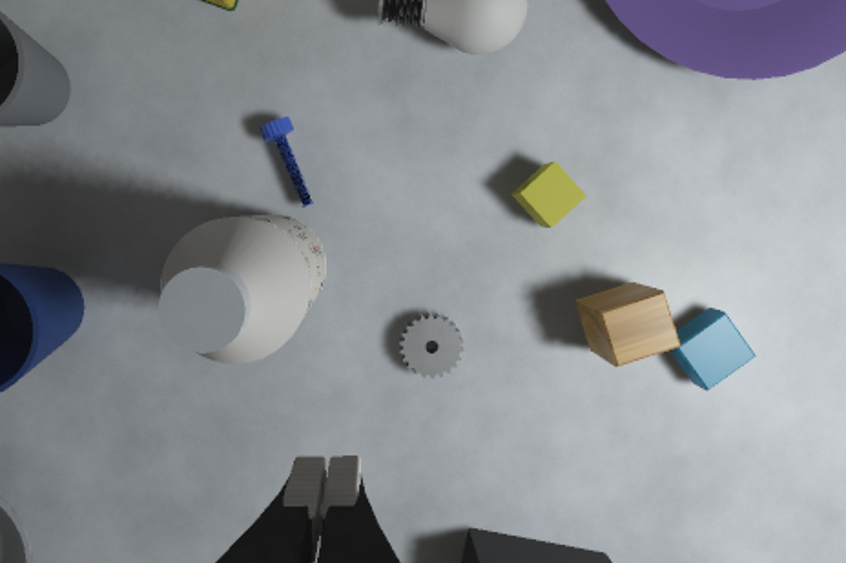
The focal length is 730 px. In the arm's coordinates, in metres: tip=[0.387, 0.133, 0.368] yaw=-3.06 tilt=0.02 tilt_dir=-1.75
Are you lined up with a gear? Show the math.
Gear: pixel (431, 356)
Where the gripper would land: (356, 297)
Gap right in the image ≈ 0.045 m
Gap up in the image ≈ -0.034 m
Image right, in the arm's axes = (cos(yaw), sin(yaw)) = (cos(-3.06), sin(-3.06)) = (-0.997, -0.082)
Image up, in the arm's axes = (-sin(yaw), cos(yaw)) = (0.082, -0.997)
Move = gap right × image right + gap up × image up = 0.045 × (-0.997, -0.082) + (-0.034) × (0.082, -0.997) = (-0.048, 0.030) m
Goal = tip + move = (0.387, 0.133) + (-0.048, 0.030) = (0.339, 0.163) m
Length of the move = √((-0.048)² + 0.030²) = 0.057 m
Lined up (within 0.02 m)? 0.057 ≥ 0.02, so no
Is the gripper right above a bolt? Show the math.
Bolt: pixel (281, 143)
Where the gripper would land: (356, 297)
Gap right in the image ≈ -0.043 m
Gap up in the image ≈ 0.094 m
Image right, in the arm's axes = (cos(yaw), sin(yaw)) = (cos(-3.06), sin(-3.06)) = (-0.997, -0.082)
Image up, in the arm's axes = (-sin(yaw), cos(yaw)) = (0.082, -0.997)
Move = gap right × image right + gap up × image up = -0.043 × (-0.997, -0.082) + 0.094 × (0.082, -0.997) = (0.051, -0.090) m
Goal = tip + move = (0.387, 0.133) + (0.051, -0.090) = (0.438, 0.043) m
Length of the move = √(0.051² + (-0.090)²) = 0.103 m
Lined up (within 0.02 m)? 0.103 ≥ 0.02, so no
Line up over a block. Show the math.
Block: pixel (549, 195)
Where the gripper would land: (356, 297)
Gap right in the image ≈ 0.112 m
Gap up in the image ≈ 0.061 m
Image right, in the arm's axes = (cos(yaw), sin(yaw)) = (cos(-3.06), sin(-3.06)) = (-0.997, -0.082)
Image up, in the arm's axes = (-sin(yaw), cos(yaw)) = (0.082, -0.997)
Move = gap right × image right + gap up × image up = 0.112 × (-0.997, -0.082) + 0.061 × (0.082, -0.997) = (-0.107, -0.070) m
Goal = tip + move = (0.387, 0.133) + (-0.107, -0.070) = (0.280, 0.063) m
Length of the move = √((-0.107)² + (-0.070)²) = 0.128 m
Lined up to begin with (within 0.02 m)? 0.128 ≥ 0.02, so no
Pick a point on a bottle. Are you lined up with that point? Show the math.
Bottle: pixel (221, 296)
Where the gripper would land: (356, 297)
Gap right in the image ≈ -0.042 m
Gap up in the image ≈ 0.025 m
Image right, in the arm's axes = (cos(yaw), sin(yaw)) = (cos(-3.06), sin(-3.06)) = (-0.997, -0.082)
Image up, in the arm's axes = (-sin(yaw), cos(yaw)) = (0.082, -0.997)
Move = gap right × image right + gap up × image up = -0.042 × (-0.997, -0.082) + 0.025 × (0.082, -0.997) = (0.044, -0.021) m
Goal = tip + move = (0.387, 0.133) + (0.044, -0.021) = (0.431, 0.112) m
Length of the move = √(0.044² + (-0.021)²) = 0.049 m
Lined up (within 0.02 m)? 0.049 ≥ 0.02, so no
